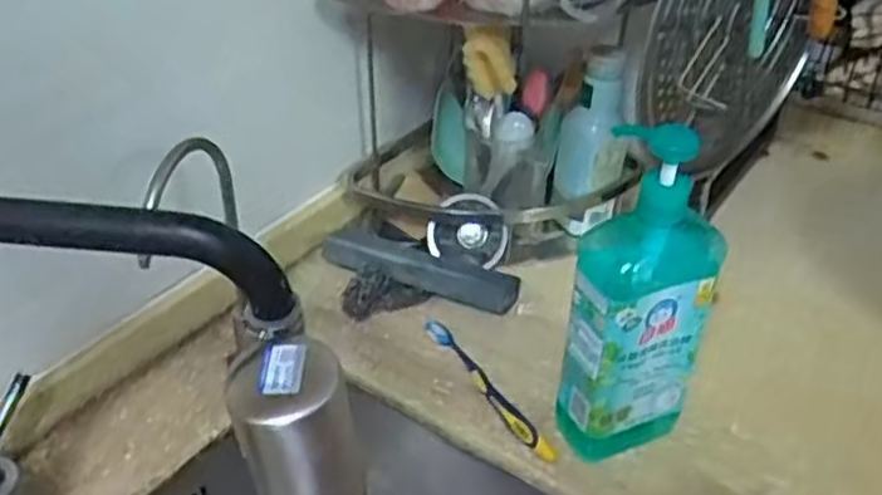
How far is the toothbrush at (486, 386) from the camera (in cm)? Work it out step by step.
Edge pixels: (426, 320), (552, 462)
Physical span across the view ~ 16.6 cm
Apparent span = sqrt((552 - 426)**2 + (462 - 320)**2) = 190 px
Focal length ~ 850 px
Depth = focal length * physical span / apparent span = 850 * 16.6 / 190 = 74.3 cm
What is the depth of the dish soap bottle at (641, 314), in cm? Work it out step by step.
Edge pixels: (686, 126), (590, 461)
Physical span across the view ~ 25.8 cm
Apparent span = sqrt((686 - 590)**2 + (461 - 126)**2) = 348 px
Depth = focal length * physical span / apparent span = 850 * 25.8 / 348 = 63.0 cm
